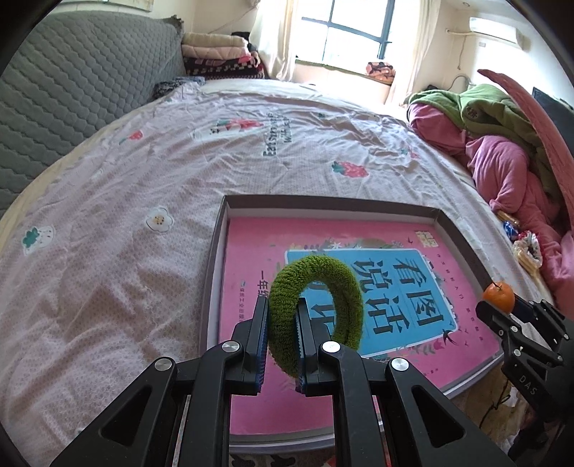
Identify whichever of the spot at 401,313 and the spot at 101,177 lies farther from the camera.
the spot at 101,177
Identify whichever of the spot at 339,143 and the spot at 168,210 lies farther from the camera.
the spot at 339,143
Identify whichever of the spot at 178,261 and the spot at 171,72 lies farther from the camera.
the spot at 171,72
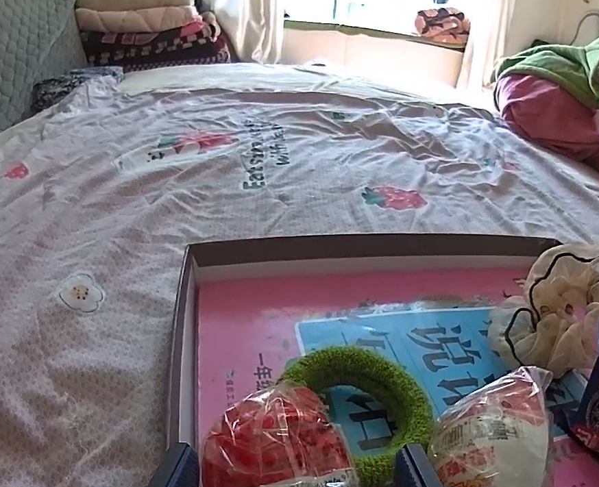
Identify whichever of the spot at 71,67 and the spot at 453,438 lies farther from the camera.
the spot at 71,67
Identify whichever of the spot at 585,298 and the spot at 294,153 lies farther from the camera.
the spot at 294,153
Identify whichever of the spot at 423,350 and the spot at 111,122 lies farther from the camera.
the spot at 111,122
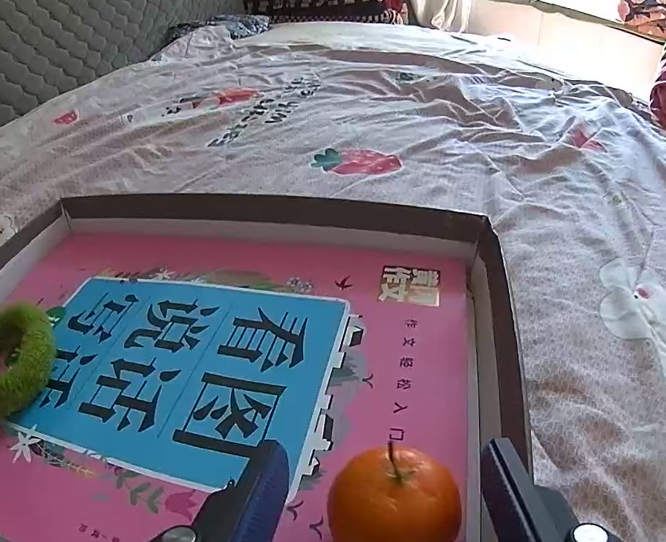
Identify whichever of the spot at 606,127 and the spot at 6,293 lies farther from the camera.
the spot at 606,127
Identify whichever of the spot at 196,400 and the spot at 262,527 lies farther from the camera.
the spot at 196,400
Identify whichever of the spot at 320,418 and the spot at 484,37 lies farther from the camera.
the spot at 484,37
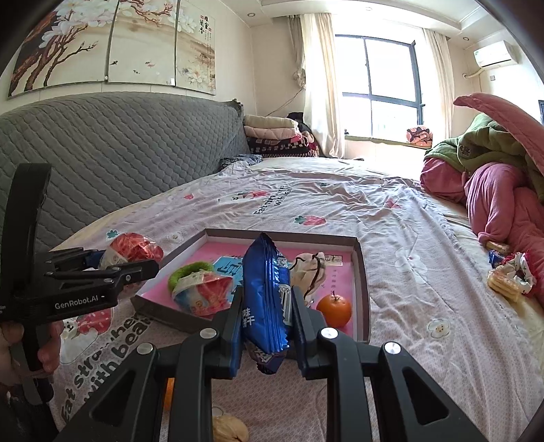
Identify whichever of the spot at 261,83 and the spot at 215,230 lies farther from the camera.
the spot at 261,83
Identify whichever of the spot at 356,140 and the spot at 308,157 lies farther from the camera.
the spot at 356,140
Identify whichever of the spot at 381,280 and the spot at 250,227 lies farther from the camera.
the spot at 250,227
